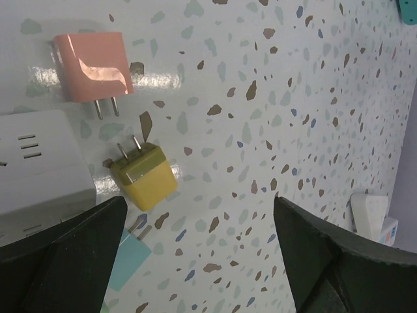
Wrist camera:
Prompt: How far past the fingertips, in the pointing direction, is the yellow plug at (143,175)?
Response: 4.6 centimeters.

Prompt: Right or left: which way to slide the gripper toward the yellow plug at (143,175)?
Response: Left.

